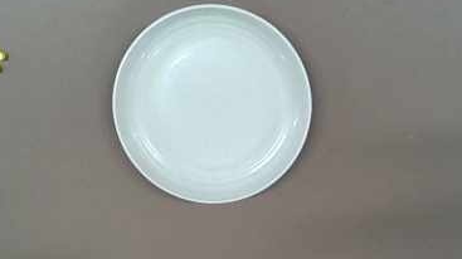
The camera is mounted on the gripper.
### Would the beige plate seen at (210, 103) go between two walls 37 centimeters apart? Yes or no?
yes

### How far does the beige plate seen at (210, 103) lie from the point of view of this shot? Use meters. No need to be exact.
0.51 meters

